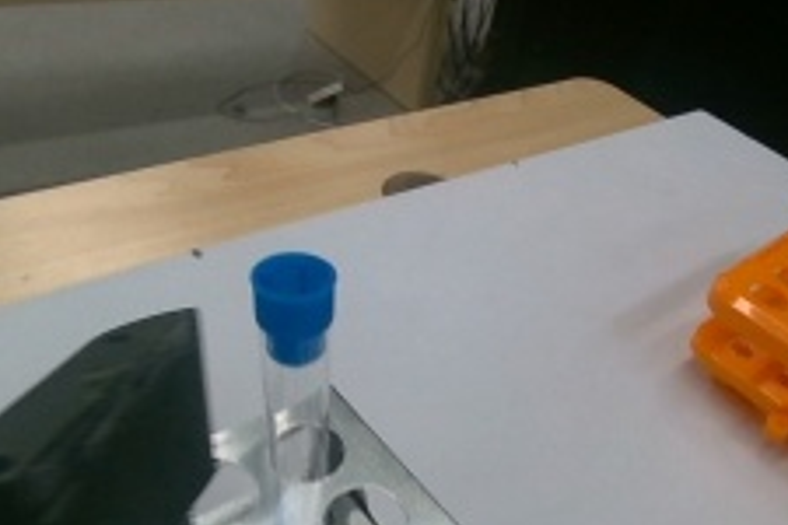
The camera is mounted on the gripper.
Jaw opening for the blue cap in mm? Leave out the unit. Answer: 14
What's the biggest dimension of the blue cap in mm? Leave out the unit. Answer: 23
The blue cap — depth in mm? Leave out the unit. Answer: 149
